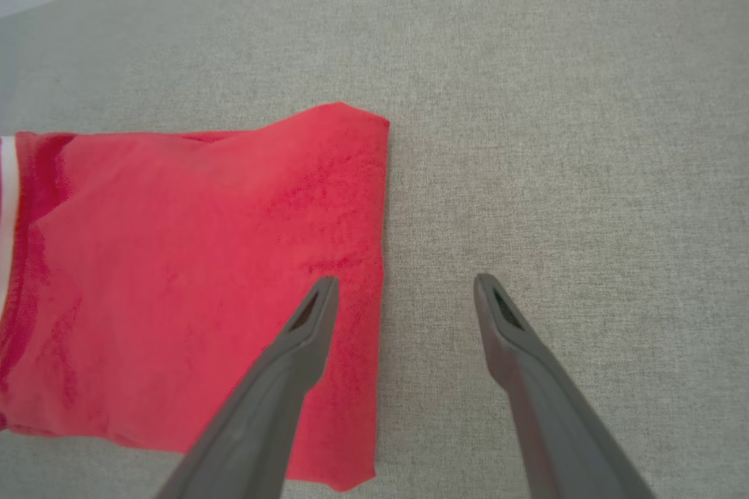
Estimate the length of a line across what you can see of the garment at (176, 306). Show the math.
Real span ~ 15.4 cm
Endpoints: (171, 451), (184, 133)
Apparent span = sqrt((184 - 171)**2 + (451 - 133)**2) = 318 px
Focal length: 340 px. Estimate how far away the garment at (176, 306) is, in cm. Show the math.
Depth = focal length * real span / apparent span = 340 * 15.4 / 318 = 16.5 cm
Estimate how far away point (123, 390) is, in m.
0.150
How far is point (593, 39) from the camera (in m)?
0.188
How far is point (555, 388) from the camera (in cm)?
7.0
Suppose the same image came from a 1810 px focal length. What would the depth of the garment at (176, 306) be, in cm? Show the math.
Depth = focal length * real span / apparent span = 1810 * 15.4 / 318 = 87.7 cm
